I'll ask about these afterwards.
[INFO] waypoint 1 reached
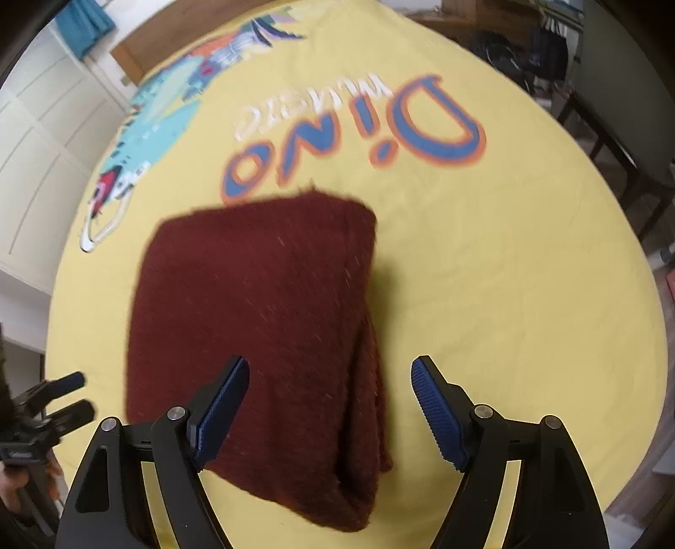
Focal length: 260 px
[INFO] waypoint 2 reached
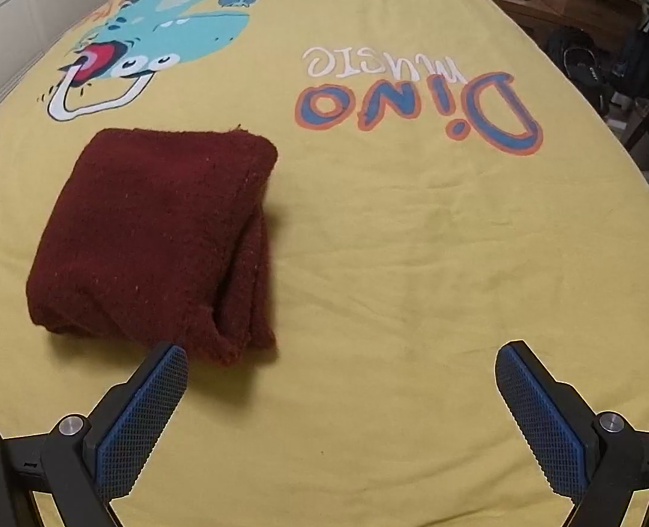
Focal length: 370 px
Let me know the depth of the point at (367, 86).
521mm.
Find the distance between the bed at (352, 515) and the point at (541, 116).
607mm.
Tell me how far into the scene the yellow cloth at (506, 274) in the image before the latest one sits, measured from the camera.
201mm.
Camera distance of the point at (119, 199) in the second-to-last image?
450mm.
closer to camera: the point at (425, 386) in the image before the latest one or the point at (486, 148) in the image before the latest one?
The point at (425, 386) in the image before the latest one.
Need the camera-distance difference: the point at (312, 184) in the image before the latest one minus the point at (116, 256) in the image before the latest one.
-82mm.
